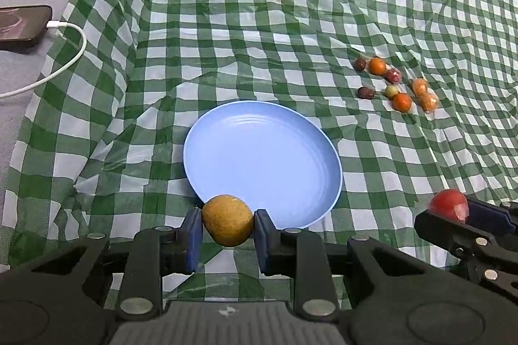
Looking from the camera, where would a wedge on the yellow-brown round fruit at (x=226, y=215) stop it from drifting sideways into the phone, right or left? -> left
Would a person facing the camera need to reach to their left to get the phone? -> no
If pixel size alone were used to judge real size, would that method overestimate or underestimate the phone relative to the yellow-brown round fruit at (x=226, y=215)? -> underestimate
